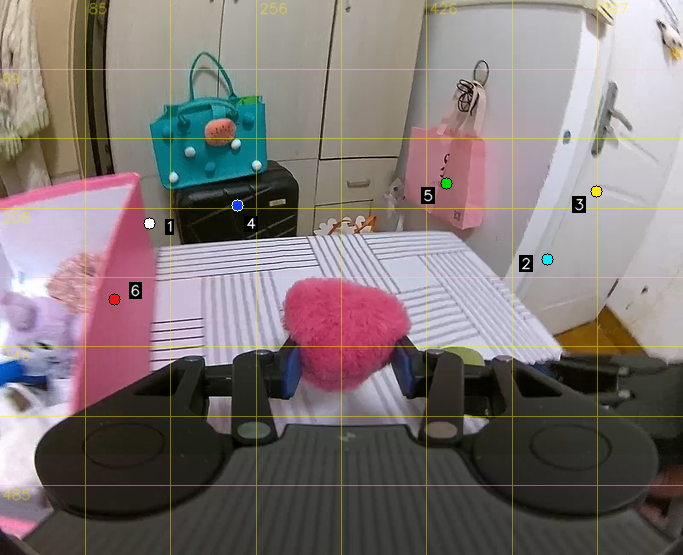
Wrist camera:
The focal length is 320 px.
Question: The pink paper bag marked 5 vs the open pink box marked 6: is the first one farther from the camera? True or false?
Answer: true

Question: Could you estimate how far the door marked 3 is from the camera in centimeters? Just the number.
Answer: 72.5

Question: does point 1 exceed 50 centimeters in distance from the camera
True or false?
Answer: true

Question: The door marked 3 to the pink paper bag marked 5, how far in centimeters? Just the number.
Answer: 49.5

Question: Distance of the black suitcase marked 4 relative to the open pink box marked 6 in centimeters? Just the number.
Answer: 69.9

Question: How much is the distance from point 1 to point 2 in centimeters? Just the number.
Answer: 128.2

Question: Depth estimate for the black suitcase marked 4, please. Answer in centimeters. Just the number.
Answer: 80.9

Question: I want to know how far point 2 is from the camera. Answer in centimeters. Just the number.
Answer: 83.4

